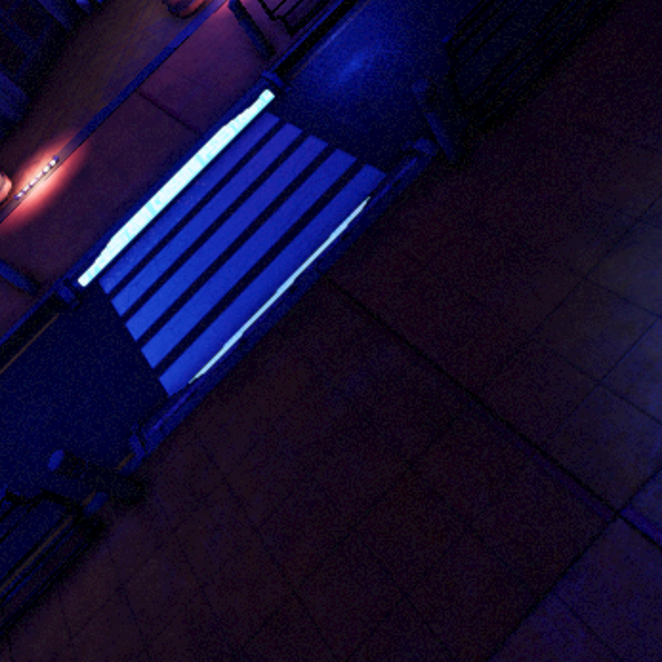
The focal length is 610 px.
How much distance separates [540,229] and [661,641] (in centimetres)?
341

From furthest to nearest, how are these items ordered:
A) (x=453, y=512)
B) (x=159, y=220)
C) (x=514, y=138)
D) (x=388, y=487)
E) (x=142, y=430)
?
(x=159, y=220) > (x=142, y=430) > (x=514, y=138) > (x=388, y=487) > (x=453, y=512)

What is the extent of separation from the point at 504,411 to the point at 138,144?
870cm

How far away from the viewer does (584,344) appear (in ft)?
16.2

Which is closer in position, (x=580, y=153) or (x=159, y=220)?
(x=580, y=153)

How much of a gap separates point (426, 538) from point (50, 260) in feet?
27.1

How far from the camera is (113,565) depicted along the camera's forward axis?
626 centimetres

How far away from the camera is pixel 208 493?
6113 millimetres

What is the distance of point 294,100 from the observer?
9408 millimetres

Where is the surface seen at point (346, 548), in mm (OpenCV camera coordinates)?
(127, 1775, 5111)

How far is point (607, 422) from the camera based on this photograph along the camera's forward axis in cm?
456

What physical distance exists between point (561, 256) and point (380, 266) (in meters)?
1.86

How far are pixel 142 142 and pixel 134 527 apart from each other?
23.6 ft

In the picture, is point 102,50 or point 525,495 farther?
point 102,50

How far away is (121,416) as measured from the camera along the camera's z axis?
7.67 metres

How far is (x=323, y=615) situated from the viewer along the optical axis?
4931 millimetres

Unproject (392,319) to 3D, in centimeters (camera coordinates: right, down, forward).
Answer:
(61, -12, 605)

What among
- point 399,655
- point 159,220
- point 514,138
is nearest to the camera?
point 399,655

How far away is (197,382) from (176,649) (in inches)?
105

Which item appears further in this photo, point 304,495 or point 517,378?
point 304,495

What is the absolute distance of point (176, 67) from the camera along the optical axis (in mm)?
11843

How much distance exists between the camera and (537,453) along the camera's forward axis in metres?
4.71

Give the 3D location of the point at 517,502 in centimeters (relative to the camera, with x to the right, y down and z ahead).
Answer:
(139, 127, 461)
